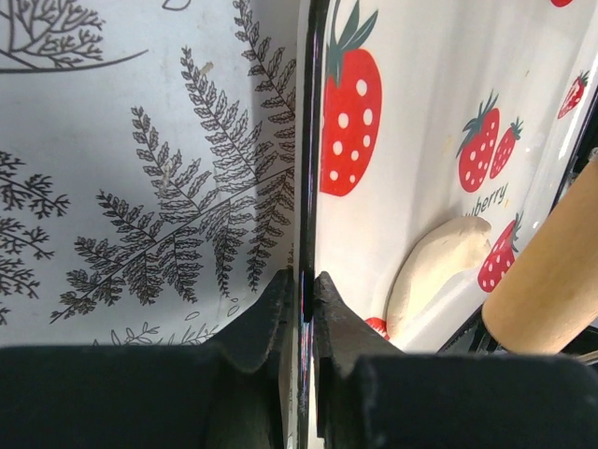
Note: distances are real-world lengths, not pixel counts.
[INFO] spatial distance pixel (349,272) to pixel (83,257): 11.4 cm
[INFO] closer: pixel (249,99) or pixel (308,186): pixel (249,99)
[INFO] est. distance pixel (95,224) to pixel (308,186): 6.4 cm
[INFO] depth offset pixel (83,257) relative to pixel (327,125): -3.9 cm
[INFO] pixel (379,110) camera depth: 15.3 cm
